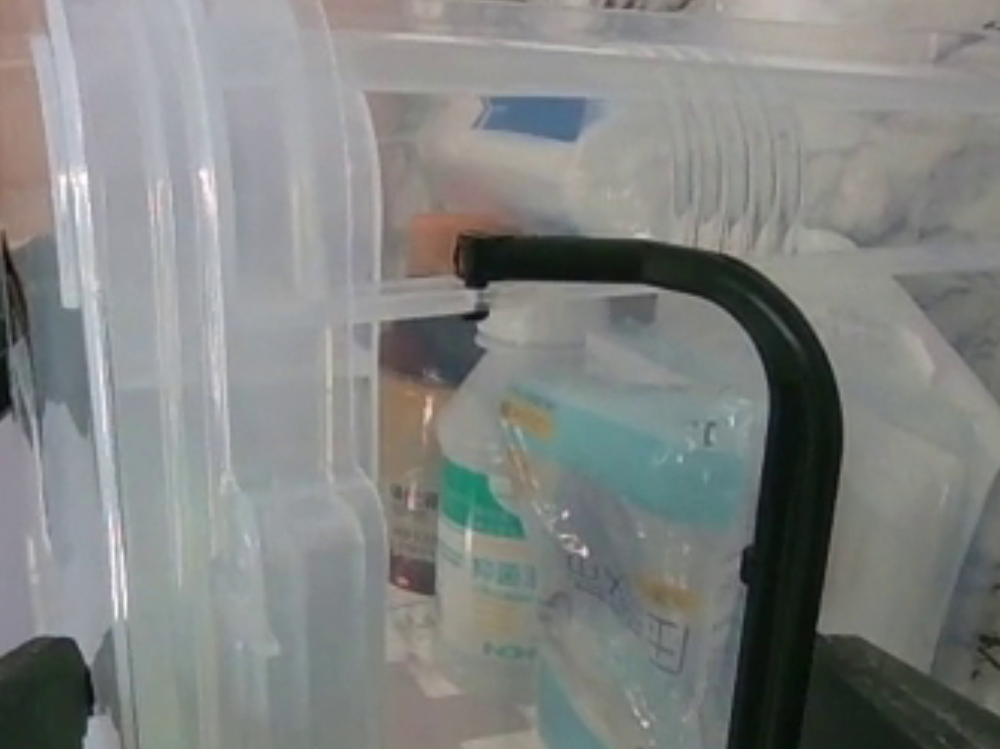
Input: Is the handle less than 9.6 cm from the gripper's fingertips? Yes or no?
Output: yes
